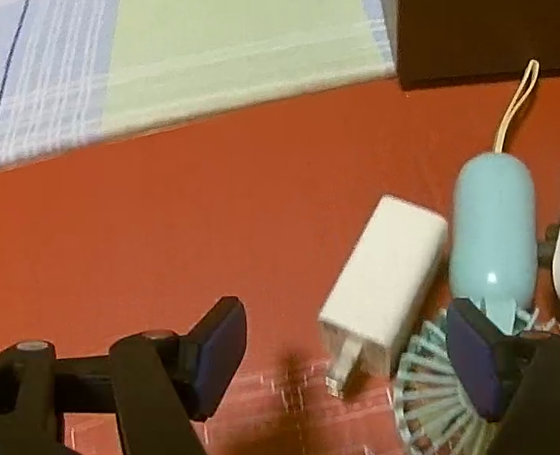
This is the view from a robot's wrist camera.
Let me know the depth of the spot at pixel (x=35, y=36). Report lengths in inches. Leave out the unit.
12.8
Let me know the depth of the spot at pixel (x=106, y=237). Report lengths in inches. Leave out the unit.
9.9
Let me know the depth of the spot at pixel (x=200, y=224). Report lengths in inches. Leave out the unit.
9.8
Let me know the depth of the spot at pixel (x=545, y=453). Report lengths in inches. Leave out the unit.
2.5
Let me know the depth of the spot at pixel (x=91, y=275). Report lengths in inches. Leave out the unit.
9.5
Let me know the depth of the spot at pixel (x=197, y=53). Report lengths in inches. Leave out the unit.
11.7
